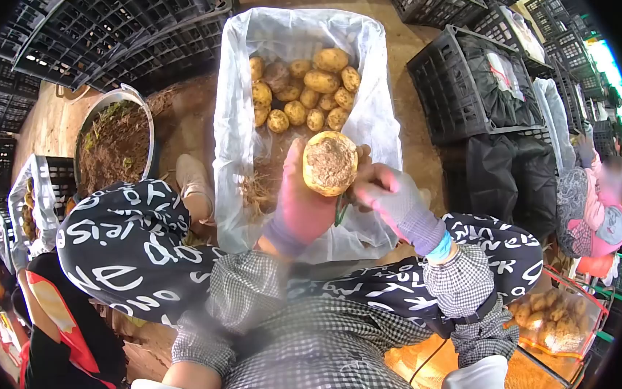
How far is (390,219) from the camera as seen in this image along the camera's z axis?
258 mm

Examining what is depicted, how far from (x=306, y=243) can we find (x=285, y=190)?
0.248 ft

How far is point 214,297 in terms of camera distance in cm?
26.0

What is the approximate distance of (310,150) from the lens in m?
0.247

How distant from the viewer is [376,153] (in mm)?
432

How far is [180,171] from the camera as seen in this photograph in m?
0.586

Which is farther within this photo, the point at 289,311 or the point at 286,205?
the point at 289,311

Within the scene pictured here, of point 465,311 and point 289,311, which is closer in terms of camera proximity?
point 465,311

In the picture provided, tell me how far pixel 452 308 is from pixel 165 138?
878 mm

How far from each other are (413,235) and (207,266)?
0.955ft

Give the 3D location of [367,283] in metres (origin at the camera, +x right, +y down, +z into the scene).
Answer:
(0.101, 0.157, 0.369)

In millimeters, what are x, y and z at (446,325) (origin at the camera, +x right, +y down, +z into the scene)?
(216, 202, 259)

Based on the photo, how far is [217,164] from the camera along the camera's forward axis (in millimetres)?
370

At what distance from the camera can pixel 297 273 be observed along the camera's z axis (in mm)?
482

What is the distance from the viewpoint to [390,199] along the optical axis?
26.3 cm

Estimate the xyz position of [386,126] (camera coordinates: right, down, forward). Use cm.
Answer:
(14.6, -13.2, 40.4)

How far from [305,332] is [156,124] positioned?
2.588 ft

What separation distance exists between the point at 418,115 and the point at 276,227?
2.243 feet

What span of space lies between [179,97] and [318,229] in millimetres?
702

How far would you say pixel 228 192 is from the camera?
0.379 m
